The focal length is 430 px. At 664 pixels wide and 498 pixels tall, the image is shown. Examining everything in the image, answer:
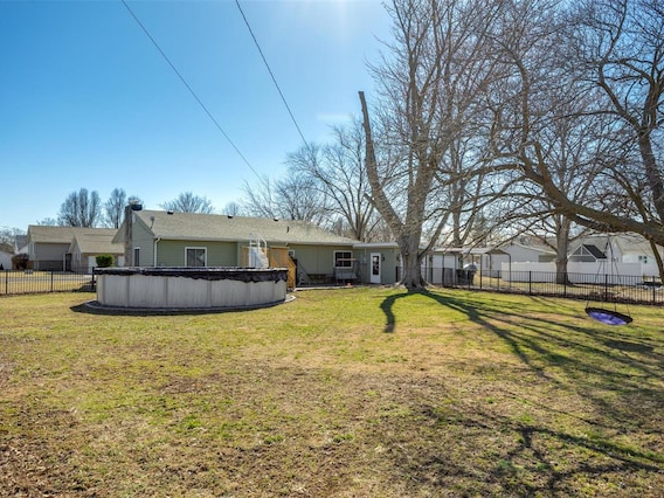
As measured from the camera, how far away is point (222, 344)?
25.9 feet

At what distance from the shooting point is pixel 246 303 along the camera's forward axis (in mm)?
13366

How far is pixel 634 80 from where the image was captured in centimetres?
609

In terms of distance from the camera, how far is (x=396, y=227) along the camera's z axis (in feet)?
44.7

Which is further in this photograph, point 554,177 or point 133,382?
point 554,177

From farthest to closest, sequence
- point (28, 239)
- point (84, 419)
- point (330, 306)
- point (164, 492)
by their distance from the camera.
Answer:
point (28, 239)
point (330, 306)
point (84, 419)
point (164, 492)

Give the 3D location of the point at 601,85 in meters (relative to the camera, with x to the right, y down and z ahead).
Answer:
(3.69, -2.23, 5.85)

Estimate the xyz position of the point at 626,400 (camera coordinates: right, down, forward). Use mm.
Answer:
(3435, 1768, 4987)

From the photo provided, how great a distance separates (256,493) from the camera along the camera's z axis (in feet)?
9.66

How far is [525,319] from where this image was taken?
1173 cm

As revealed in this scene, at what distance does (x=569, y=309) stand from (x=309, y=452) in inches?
525

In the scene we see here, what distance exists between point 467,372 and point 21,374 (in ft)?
19.5

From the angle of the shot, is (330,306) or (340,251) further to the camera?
(340,251)

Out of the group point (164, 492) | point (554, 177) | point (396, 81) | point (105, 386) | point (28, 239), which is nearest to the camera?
point (164, 492)

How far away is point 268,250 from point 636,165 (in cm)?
1781

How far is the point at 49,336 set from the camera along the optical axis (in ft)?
27.1

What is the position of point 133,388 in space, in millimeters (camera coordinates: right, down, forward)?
(-2332, 1646, 5176)

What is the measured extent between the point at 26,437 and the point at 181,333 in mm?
5092

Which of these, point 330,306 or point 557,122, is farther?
point 330,306

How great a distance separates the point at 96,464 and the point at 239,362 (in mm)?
3230

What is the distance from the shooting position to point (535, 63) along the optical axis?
586 centimetres

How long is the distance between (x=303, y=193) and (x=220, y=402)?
36345mm

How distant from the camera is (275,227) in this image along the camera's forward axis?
25.5 meters
